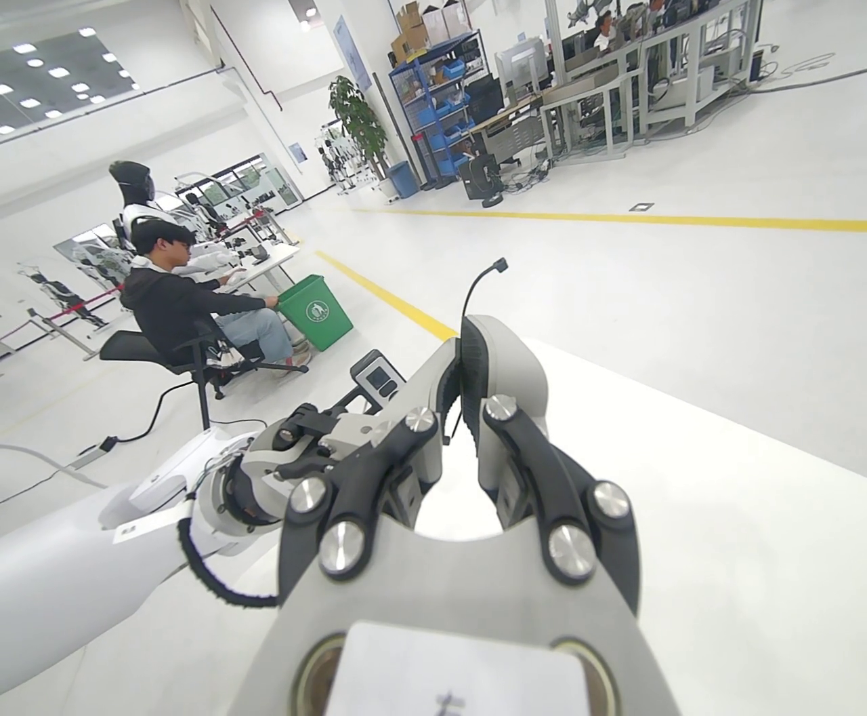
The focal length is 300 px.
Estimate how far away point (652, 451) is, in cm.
34.8
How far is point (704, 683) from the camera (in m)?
0.218
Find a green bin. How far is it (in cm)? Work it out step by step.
Location: (308, 304)
Edges: (295, 284), (332, 343)
Span in pixels = √((332 − 295)² + (343 − 284)²) = 70 px
Real span ≈ 49.8 cm
Distance from the camera = focal length × real span ÷ span in pixels = 300 × 49.8 ÷ 70 = 213.4 cm
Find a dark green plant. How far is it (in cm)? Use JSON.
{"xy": [347, 100], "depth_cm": 450.1}
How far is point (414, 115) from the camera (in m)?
4.462
